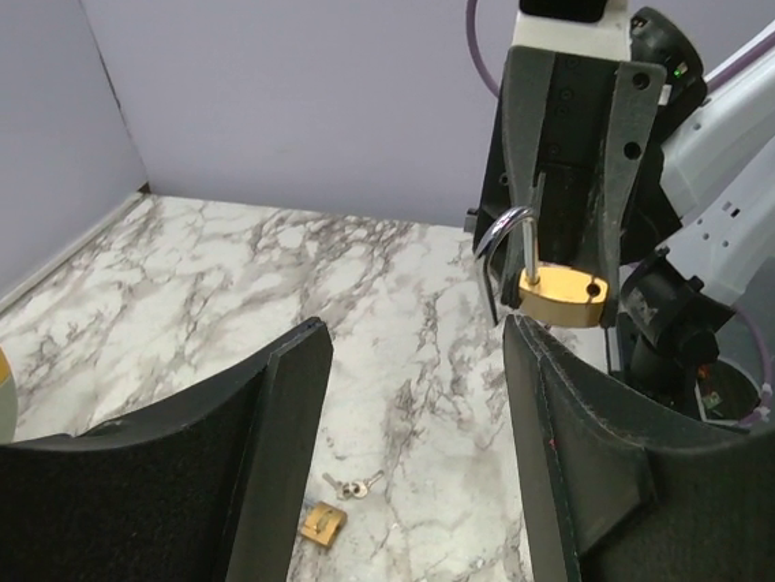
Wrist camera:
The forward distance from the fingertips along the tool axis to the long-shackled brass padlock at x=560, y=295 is 28 millimetres.
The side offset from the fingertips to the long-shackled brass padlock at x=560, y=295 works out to 48 millimetres right.
